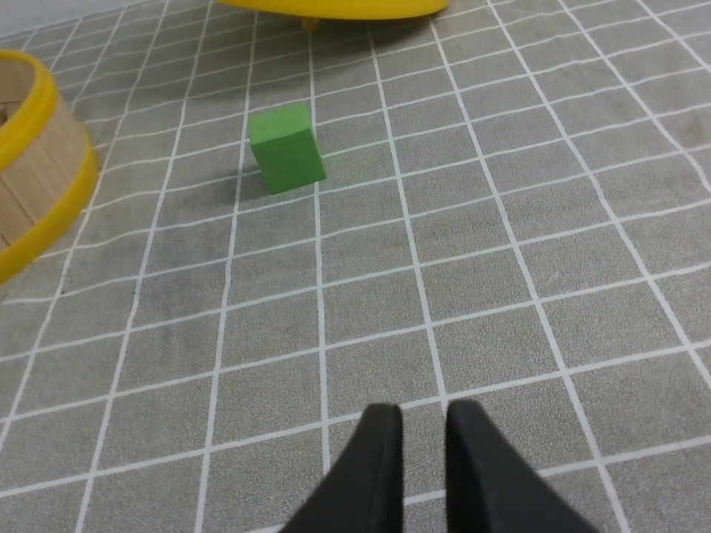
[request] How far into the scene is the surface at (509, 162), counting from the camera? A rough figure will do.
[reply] Close to 37 cm.
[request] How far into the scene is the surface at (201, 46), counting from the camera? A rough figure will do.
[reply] Close to 59 cm.
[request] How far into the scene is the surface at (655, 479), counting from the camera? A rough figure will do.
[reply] Close to 22 cm.
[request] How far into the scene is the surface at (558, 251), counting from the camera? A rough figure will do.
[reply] Close to 31 cm.
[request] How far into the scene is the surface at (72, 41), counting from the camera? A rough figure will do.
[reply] Close to 66 cm.
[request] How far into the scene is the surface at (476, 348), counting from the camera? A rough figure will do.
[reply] Close to 28 cm.
